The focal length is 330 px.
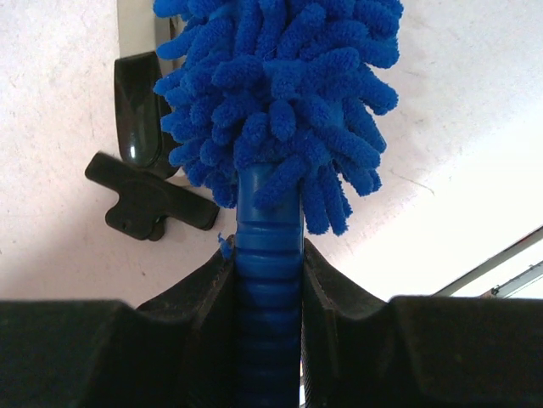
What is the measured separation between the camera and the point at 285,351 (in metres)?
0.12

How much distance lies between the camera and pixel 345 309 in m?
0.07

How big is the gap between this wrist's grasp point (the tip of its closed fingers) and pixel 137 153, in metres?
0.09

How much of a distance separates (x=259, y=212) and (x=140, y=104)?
0.344ft

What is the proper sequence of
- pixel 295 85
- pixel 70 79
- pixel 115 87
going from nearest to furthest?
pixel 295 85 < pixel 115 87 < pixel 70 79

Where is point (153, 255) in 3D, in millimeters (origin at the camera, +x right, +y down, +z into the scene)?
(-87, 38, 243)

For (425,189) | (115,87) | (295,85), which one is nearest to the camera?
(295,85)

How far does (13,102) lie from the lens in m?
0.26

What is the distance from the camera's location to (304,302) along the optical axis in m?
0.11

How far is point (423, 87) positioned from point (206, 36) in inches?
5.74

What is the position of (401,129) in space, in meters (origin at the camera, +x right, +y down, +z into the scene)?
(0.080, -0.046, 0.205)

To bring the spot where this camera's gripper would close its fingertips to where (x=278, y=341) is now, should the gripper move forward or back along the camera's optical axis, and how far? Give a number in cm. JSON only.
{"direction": "back", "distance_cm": 3.5}

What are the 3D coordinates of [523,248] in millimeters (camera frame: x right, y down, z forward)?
(152, 27, 199)

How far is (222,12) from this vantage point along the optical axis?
0.373 feet

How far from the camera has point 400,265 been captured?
0.21m

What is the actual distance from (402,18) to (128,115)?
0.560 feet

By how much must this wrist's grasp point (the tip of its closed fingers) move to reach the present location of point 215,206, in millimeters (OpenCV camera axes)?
(-36, -16, 77)

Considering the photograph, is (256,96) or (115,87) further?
(115,87)

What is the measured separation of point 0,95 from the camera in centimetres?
25.7

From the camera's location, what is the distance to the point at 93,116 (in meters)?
0.24

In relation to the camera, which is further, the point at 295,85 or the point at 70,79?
the point at 70,79

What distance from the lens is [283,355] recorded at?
0.11m

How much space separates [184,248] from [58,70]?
0.16 m

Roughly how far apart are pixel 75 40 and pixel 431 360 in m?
0.30

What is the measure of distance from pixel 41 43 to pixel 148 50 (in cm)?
12.9

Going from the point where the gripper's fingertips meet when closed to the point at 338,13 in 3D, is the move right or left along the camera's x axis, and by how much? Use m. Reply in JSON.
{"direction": "right", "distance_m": 0.023}
